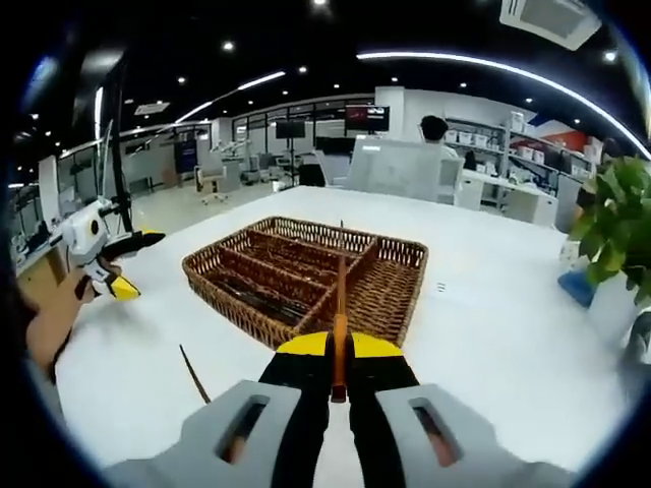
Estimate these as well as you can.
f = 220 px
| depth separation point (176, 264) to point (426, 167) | 50.2 centimetres |
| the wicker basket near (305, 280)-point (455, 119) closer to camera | The wicker basket near (305, 280) |
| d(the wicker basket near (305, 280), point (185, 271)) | 20.7 centimetres |
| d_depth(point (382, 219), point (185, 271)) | 34.5 centimetres |
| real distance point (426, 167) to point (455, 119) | 398.1 centimetres |
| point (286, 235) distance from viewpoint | 48.6 centimetres |
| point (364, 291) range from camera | 31.2 centimetres |
